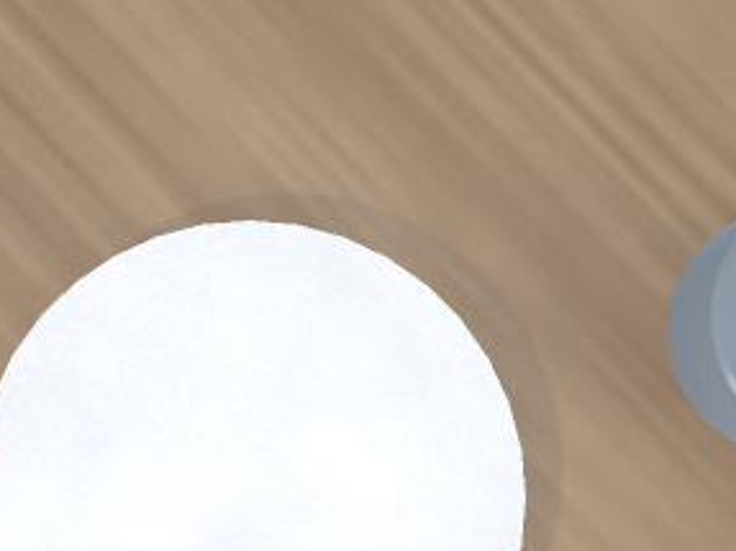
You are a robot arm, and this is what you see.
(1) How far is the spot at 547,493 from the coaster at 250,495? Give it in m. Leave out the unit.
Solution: 0.049
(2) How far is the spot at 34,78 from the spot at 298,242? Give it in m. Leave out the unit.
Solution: 0.054
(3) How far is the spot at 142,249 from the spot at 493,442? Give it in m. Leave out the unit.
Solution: 0.066
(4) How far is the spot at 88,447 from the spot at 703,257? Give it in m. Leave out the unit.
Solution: 0.104
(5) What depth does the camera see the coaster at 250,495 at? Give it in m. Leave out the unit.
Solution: 0.253
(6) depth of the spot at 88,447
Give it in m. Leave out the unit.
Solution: 0.253
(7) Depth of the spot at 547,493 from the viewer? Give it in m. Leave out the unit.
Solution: 0.259
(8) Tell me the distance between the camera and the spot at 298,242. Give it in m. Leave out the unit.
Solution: 0.258
